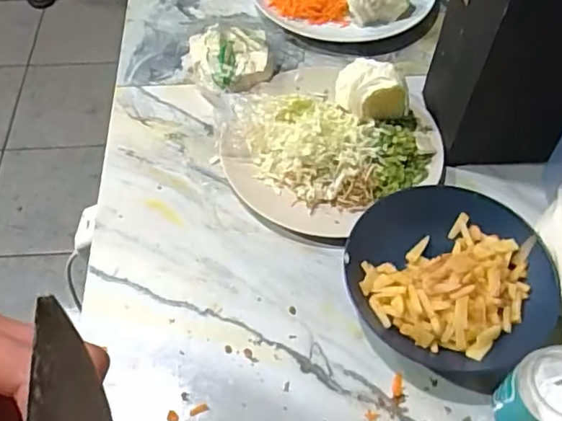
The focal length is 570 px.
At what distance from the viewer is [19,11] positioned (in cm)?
228.9

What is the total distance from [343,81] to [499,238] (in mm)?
257

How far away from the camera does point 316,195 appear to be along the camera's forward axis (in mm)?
623

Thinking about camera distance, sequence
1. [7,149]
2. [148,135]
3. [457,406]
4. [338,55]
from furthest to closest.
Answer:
[7,149] → [338,55] → [148,135] → [457,406]

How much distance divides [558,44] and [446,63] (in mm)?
132

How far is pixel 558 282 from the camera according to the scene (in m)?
0.533

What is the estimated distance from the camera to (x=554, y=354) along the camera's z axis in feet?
1.566

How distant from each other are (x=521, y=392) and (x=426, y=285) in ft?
0.393

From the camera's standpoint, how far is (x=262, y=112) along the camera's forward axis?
2.146ft

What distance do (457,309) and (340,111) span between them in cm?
27.7

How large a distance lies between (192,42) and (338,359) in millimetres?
470

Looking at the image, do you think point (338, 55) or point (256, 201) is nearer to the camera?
point (256, 201)

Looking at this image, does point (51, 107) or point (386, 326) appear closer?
point (386, 326)

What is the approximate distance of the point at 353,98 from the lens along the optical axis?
0.648m

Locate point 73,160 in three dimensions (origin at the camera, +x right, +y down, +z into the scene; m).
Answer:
(-0.708, -0.171, 1.928)

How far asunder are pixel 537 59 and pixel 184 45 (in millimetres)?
455

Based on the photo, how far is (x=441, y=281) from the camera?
1.742 ft

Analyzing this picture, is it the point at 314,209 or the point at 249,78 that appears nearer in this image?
the point at 314,209

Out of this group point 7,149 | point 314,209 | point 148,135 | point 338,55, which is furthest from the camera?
point 7,149

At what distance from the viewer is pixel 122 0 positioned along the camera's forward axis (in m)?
2.349

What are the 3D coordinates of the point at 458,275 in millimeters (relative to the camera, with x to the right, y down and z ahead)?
(168, 62, 537)

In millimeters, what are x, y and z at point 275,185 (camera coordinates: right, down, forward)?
(-6, -28, 640)

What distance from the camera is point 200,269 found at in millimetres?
591
